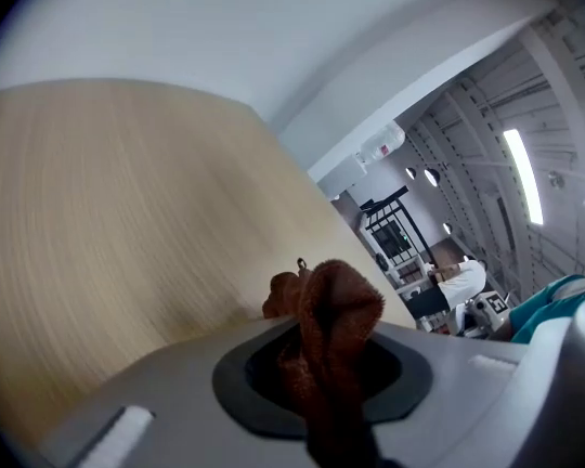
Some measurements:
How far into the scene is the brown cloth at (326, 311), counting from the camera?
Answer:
Around 0.08 metres.
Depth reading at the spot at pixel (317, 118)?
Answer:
Around 0.65 metres.
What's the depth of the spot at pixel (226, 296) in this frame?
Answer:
Around 0.15 metres.
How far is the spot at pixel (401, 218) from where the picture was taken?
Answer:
Around 3.20 metres.
